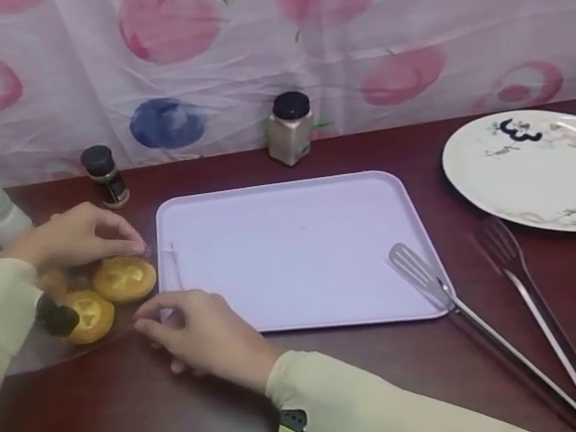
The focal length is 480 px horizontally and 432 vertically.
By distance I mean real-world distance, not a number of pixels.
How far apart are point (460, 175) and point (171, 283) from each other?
366 mm

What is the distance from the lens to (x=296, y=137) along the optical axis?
2.092 feet

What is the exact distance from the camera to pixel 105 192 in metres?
0.606

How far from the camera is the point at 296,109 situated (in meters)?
0.620

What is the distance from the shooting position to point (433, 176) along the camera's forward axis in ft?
2.326

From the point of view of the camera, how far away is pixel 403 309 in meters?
0.545

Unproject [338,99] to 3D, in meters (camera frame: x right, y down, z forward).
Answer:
(0.061, -0.166, 0.659)

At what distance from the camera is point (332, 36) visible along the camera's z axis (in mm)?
568

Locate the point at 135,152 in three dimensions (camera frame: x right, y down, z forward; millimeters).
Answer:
(-209, -101, 650)

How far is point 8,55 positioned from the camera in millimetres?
474

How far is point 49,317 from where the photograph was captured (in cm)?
40.4

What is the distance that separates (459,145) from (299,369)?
41.9cm

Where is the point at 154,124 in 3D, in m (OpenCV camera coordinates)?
(-0.170, -0.136, 0.611)

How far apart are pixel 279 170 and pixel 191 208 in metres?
0.196

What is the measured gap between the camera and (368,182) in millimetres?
626

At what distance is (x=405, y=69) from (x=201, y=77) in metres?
0.240
